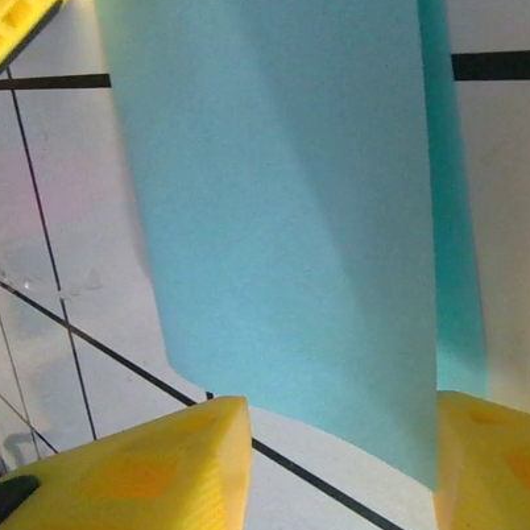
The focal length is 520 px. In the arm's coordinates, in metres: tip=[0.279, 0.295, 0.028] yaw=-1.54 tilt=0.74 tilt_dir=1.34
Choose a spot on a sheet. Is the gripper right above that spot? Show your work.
Sheet: at (285, 170)
Going straight down, the gripper lands at: (382, 385)
Gap right in the image ≈ -0.024 m
Gap up in the image ≈ 0.041 m
Image right, in the arm's axes = (cos(yaw), sin(yaw)) = (cos(-1.54), sin(-1.54)) = (0.031, -1.000)
Image up, in the arm's axes = (-sin(yaw), cos(yaw)) = (1.000, 0.031)
Move = gap right * image right + gap up * image up = -0.024 * (0.031, -1.000) + 0.041 * (1.000, 0.031) = (0.040, 0.025) m
Target = tip + move = (0.279, 0.295) + (0.040, 0.025) = (0.319, 0.320) m
Length of the move = sqrt(0.040^2 + 0.025^2) = 0.047 m
Lined up (within 0.02 m)? 0.047 >= 0.02, so no
